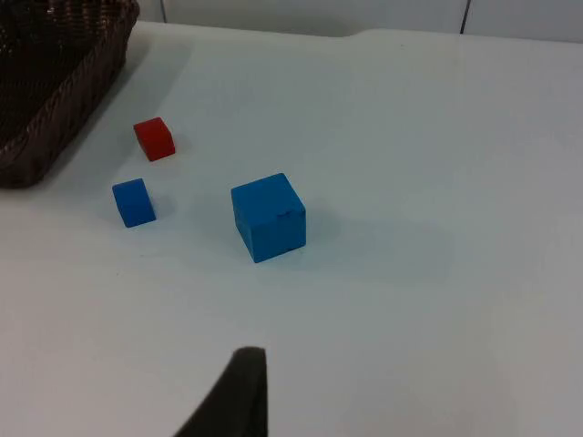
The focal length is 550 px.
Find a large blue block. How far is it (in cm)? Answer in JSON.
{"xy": [268, 217], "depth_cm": 45.3}
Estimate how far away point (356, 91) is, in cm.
64.7
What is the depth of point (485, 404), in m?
0.398
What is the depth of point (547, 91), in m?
0.641
